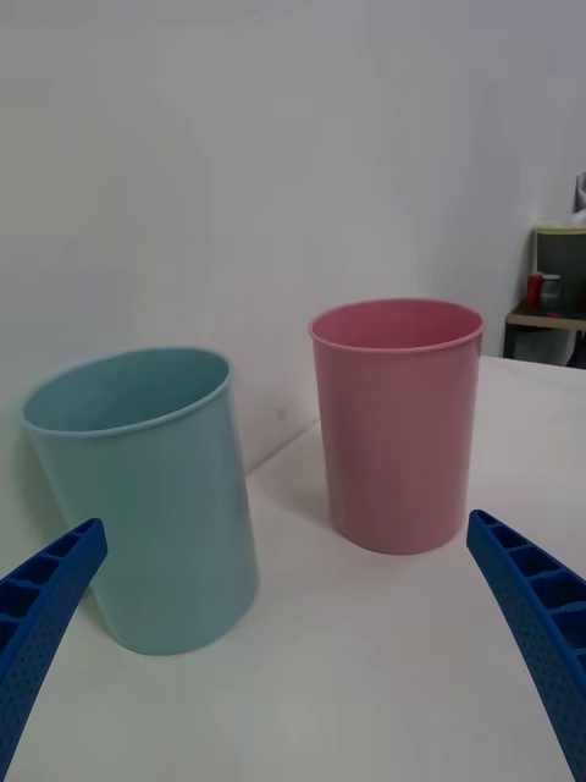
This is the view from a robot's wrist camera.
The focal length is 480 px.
What's the actual width across the light blue bin seen at (153, 512)? Use centimetres.
14.5cm.
For a two-finger grasp, how wide is the pink bin seen at (398, 428)? Use centimetres.
14.6cm.
What's the overall length of the pink bin seen at (398, 428)? Use centimetres.
27.2cm.
From where this photo was taken, how far away is the pink bin seen at (398, 428)? Use centimetres.
42.7cm.
What's the real length of the light blue bin seen at (153, 512), longest dimension? Use centimetres.
26.9cm.
